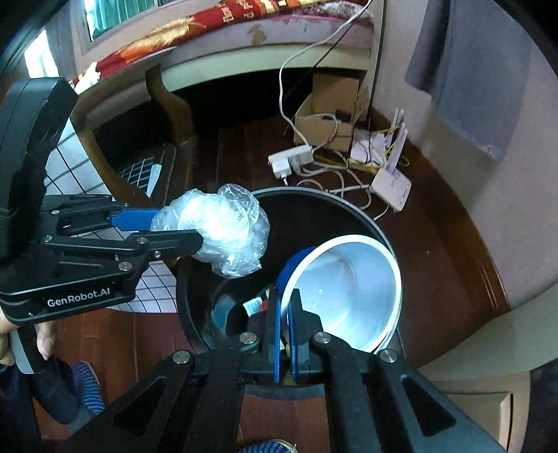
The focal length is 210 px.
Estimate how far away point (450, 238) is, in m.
0.477
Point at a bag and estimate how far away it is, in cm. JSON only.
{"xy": [219, 229], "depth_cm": 13.8}
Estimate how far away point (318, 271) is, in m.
0.155
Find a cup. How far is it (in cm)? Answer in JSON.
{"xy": [348, 292], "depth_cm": 15.6}
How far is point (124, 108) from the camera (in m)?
0.497
